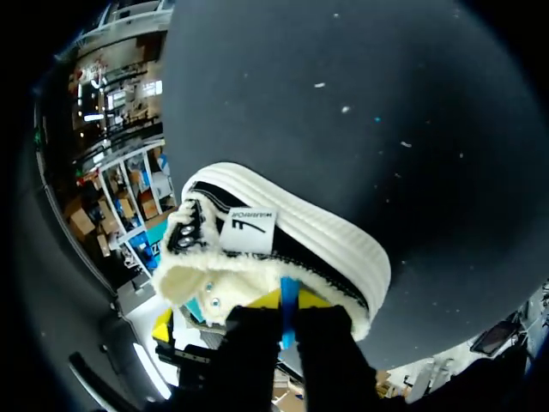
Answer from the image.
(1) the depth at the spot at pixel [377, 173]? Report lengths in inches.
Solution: Roughly 3.6 in.
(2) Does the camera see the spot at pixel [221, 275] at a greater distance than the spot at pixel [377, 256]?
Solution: Yes.
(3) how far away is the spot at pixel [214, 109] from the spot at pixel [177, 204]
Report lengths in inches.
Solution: Roughly 18.3 in.
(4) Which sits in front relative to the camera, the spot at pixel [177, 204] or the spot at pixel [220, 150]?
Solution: The spot at pixel [220, 150].
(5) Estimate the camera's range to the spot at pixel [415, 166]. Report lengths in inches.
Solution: Roughly 2.9 in.
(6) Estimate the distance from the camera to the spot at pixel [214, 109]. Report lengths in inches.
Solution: Roughly 6.7 in.
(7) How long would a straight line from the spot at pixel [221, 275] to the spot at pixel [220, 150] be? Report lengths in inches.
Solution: Roughly 5.5 in.
